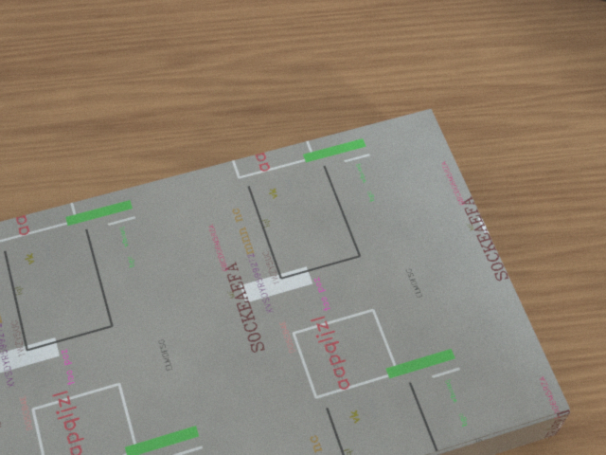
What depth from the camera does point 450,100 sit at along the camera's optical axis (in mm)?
477

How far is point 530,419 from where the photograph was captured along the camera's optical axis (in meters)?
0.383

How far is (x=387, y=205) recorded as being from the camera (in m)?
0.424

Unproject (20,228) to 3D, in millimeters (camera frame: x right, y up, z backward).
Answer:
(-104, -1, -416)

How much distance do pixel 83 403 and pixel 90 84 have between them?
153 mm

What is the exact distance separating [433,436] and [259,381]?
0.062 m

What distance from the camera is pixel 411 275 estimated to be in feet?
1.343

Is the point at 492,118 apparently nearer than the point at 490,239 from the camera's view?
No

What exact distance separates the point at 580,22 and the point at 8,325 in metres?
0.278

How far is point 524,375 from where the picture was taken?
391mm

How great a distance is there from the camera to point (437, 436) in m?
0.380

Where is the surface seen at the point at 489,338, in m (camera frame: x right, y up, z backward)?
(0.065, -0.039, -0.398)

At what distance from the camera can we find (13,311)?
0.399m

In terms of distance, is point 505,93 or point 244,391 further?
point 505,93

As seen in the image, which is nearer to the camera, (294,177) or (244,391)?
(244,391)

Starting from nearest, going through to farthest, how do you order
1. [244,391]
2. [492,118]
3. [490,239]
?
[244,391], [490,239], [492,118]

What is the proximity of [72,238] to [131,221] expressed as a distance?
0.022 meters

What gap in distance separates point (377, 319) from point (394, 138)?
0.078m

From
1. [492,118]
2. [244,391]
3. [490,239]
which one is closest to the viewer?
[244,391]

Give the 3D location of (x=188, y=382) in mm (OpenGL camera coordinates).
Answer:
(-39, -53, -387)

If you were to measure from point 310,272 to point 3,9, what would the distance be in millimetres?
195

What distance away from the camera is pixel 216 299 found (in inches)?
15.87

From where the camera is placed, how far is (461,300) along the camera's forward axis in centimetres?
40.5
